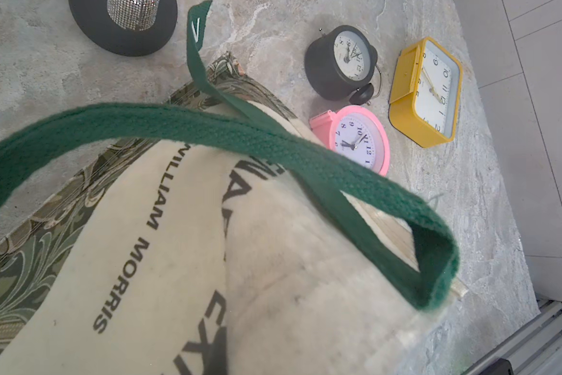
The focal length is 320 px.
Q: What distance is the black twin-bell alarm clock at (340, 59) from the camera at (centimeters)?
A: Depth: 43.1 cm.
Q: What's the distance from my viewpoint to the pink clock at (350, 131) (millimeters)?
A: Approximately 439 mm.
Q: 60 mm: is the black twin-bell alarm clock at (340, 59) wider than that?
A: yep
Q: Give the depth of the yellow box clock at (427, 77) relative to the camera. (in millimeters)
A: Maybe 499 mm.
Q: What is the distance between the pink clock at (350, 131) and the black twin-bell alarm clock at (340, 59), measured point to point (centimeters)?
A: roughly 9.2 cm
